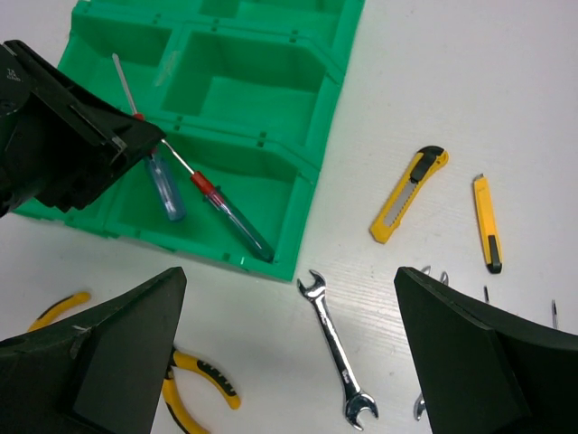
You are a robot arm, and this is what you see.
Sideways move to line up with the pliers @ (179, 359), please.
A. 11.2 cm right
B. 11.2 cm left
B. 11.2 cm left
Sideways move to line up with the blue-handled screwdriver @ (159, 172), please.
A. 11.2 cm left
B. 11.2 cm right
A. 11.2 cm left
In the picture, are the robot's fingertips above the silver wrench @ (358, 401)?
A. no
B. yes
B. yes
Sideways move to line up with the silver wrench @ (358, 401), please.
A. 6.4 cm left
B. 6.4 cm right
B. 6.4 cm right
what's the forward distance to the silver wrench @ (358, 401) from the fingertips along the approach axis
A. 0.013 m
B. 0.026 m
A. 0.013 m
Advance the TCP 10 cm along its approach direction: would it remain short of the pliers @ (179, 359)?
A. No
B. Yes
A. No
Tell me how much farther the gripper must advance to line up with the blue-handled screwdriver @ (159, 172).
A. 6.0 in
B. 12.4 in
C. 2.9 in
A. 6.0 in
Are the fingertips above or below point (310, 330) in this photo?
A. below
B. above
B. above
